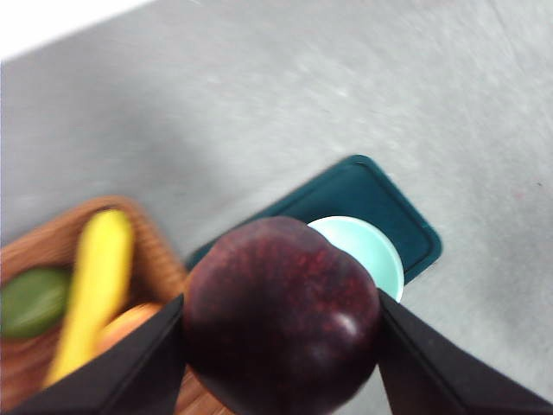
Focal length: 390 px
Seen from the camera, which is farther off, the dark maroon plum at (282, 316) or the point at (266, 111)? The point at (266, 111), I'd say.
Who's closer to the camera, the point at (139, 181) or the point at (502, 24)? The point at (139, 181) is the nearer one.
From this vantage point, how far off is the point at (226, 201)? Use centimeters. Around 46.9 centimeters.
